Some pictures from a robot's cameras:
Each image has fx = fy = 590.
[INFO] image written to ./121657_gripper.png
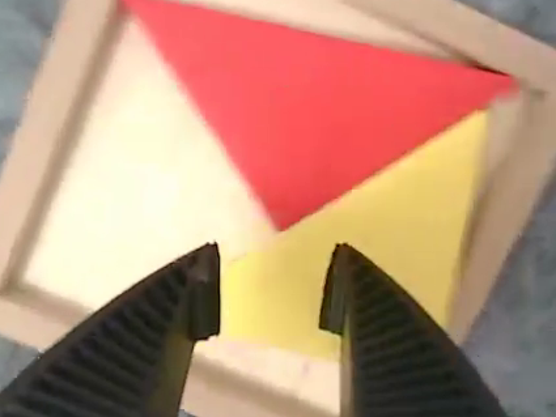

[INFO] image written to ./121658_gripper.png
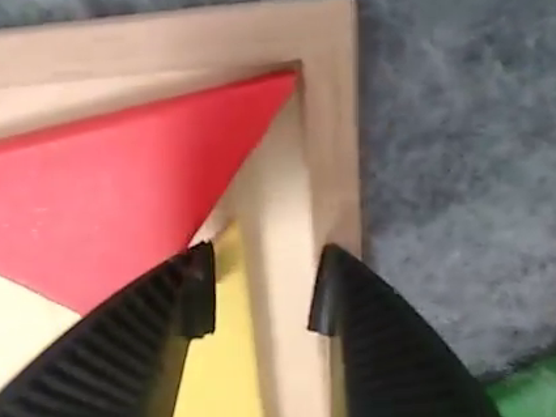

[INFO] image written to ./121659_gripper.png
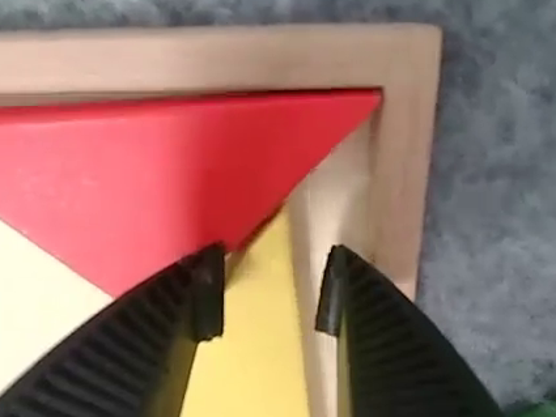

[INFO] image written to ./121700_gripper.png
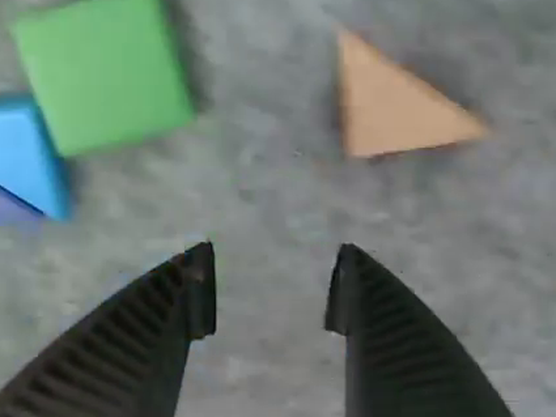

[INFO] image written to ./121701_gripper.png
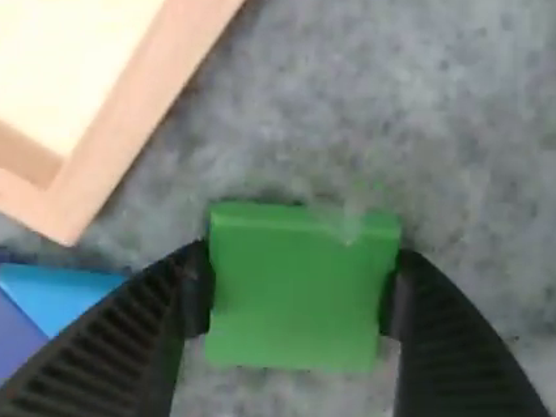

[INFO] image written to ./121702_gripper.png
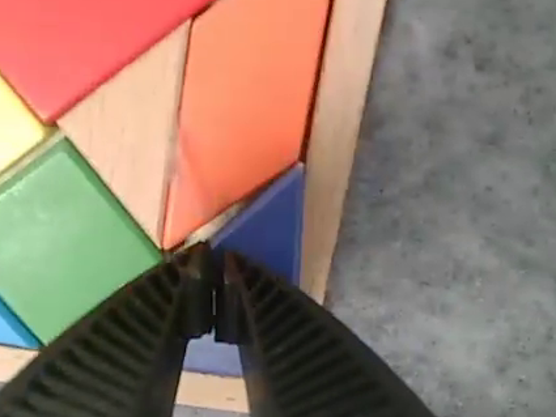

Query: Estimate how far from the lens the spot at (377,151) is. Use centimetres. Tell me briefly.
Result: Close to 13.2cm.
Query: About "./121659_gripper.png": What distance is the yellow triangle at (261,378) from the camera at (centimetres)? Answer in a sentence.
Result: It's about 13.4cm away.
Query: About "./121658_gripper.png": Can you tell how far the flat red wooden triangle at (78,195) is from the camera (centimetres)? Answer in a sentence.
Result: The flat red wooden triangle at (78,195) sits about 12.0cm away.
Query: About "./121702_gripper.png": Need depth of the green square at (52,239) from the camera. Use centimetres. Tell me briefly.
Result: 13.1cm or so.
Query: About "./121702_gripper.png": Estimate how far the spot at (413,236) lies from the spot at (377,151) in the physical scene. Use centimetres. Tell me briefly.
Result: Best guess: 2.2cm.
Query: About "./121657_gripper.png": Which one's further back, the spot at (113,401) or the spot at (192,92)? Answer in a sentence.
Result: The spot at (192,92) is the farther one.
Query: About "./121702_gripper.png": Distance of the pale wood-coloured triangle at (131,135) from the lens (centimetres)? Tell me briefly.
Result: 12.5cm, roughly.
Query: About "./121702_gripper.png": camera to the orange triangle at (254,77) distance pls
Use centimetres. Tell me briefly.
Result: 12.2cm from the camera.
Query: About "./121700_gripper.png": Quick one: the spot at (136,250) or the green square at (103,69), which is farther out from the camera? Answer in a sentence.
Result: It's the spot at (136,250).
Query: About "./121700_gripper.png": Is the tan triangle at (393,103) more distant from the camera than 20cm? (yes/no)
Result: No.
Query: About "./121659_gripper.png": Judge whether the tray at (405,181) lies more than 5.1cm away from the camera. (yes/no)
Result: Yes.
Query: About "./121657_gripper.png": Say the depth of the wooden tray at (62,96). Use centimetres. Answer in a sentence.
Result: The depth is 13.8cm.
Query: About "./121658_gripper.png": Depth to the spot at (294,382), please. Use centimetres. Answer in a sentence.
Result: It's roughly 15.2cm from the lens.
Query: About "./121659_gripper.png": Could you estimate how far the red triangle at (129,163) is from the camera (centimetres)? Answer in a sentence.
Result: The depth is 11.4cm.
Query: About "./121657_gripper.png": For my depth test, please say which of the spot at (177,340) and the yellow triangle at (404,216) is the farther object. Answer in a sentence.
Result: The yellow triangle at (404,216) is the farther one.
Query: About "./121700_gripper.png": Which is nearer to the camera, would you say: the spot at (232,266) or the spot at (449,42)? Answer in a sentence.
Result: The spot at (449,42) is the nearer one.
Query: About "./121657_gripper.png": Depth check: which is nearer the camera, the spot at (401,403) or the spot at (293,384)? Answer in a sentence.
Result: It looks like the spot at (401,403) is nearer.
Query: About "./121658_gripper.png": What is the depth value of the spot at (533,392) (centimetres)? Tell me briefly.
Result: 14.3cm, roughly.
